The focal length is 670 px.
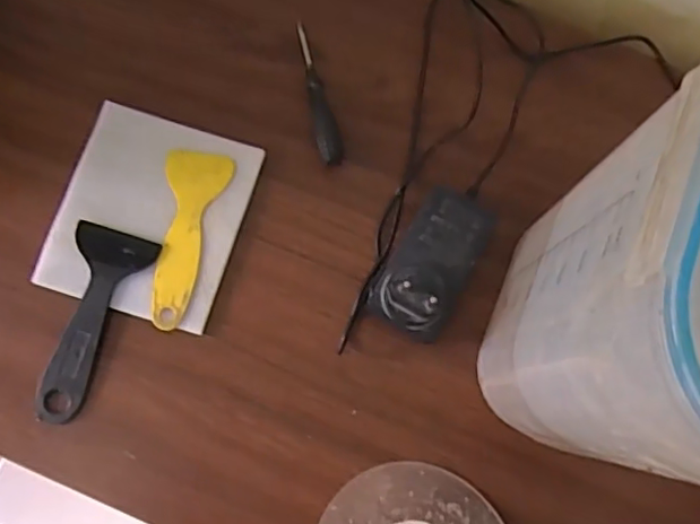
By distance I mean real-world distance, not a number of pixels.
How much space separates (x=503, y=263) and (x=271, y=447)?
204 millimetres

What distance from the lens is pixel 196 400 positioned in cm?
44.7

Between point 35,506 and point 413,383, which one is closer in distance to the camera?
point 413,383

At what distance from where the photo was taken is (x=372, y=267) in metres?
0.468

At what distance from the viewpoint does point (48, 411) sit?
1.450ft

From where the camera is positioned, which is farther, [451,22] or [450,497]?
[451,22]

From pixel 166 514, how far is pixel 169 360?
0.328 feet

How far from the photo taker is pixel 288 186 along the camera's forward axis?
0.476m

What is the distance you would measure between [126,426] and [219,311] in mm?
98

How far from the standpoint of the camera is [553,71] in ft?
1.599

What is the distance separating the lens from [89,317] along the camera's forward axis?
449mm

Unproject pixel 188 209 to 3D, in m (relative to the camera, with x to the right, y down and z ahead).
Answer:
(-0.112, -0.037, 0.466)

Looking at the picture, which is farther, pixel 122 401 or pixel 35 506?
pixel 35 506

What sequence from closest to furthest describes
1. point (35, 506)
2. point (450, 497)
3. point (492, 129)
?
point (450, 497) → point (492, 129) → point (35, 506)

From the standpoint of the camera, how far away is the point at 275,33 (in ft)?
1.618

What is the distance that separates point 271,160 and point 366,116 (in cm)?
7.7

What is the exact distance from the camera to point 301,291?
466 millimetres

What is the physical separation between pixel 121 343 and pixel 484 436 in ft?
0.828

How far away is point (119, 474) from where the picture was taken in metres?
0.442

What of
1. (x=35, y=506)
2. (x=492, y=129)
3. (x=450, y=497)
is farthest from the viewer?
(x=35, y=506)

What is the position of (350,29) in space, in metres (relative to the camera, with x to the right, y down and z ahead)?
(0.000, -0.173, 0.498)

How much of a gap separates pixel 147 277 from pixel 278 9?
218mm

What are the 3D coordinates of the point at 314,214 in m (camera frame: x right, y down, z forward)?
(-0.025, -0.034, 0.474)
